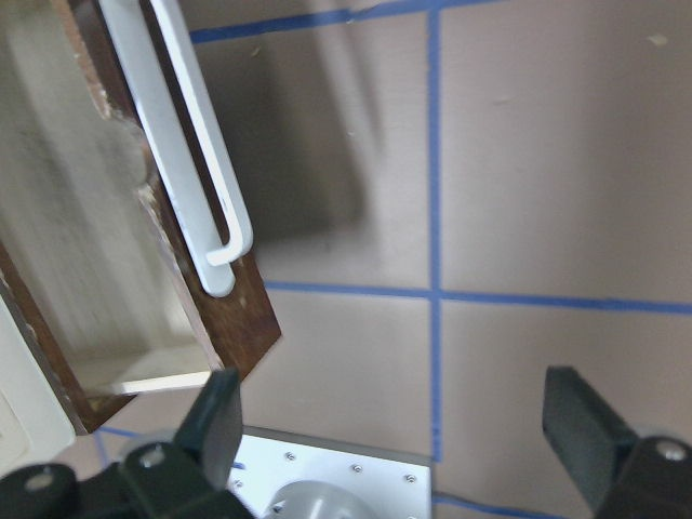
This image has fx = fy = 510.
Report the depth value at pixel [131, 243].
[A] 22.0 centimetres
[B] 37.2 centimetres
[B] 37.2 centimetres
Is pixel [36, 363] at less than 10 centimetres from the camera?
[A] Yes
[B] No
[B] No
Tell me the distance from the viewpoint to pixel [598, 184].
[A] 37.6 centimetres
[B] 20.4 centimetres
[A] 37.6 centimetres
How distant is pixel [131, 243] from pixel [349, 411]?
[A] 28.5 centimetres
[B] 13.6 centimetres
[A] 28.5 centimetres
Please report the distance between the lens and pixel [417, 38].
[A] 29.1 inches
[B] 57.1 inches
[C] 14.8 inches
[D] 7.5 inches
[C] 14.8 inches
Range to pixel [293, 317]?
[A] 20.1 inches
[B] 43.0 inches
[A] 20.1 inches
